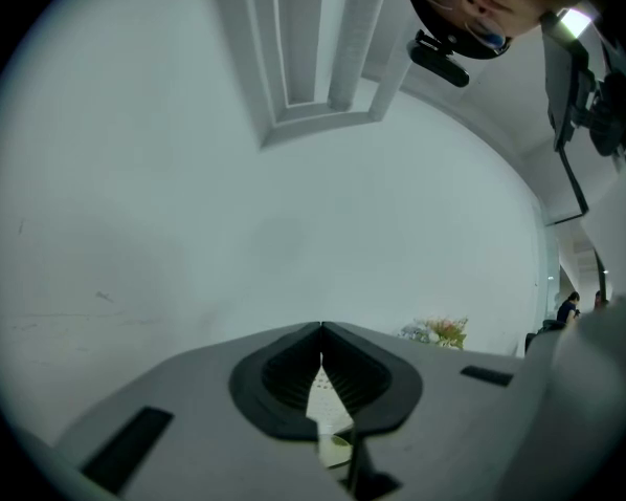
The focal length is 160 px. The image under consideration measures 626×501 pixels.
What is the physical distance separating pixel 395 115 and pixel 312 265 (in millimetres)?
1024

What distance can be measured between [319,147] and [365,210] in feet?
1.216

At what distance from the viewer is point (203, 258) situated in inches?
19.97

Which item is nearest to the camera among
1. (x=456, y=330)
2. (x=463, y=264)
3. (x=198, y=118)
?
(x=198, y=118)

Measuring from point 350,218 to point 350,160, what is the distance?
0.286 meters

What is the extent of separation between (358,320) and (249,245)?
1.626ft

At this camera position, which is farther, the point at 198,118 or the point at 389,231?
the point at 389,231

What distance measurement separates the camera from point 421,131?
702mm

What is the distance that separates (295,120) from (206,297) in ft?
3.045

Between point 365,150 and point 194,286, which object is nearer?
point 194,286

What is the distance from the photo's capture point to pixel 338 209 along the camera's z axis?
0.610 metres

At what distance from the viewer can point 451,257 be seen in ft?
1.931

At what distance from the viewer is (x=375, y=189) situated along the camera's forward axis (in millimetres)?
627

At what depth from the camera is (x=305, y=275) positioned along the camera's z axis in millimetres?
571

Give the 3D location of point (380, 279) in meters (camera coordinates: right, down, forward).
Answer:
(0.258, 0.112, 0.571)

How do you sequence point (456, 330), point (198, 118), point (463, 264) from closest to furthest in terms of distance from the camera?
point (198, 118)
point (456, 330)
point (463, 264)

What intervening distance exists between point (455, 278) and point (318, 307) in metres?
0.647

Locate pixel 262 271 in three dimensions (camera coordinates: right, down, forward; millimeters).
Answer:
(-188, 80, 570)

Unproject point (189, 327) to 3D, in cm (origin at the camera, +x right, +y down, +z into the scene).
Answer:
(-45.4, 28.5, 47.1)

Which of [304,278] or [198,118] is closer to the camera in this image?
[198,118]

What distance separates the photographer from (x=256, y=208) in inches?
23.88

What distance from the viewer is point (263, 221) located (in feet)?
1.963

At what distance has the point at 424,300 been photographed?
0.559 meters
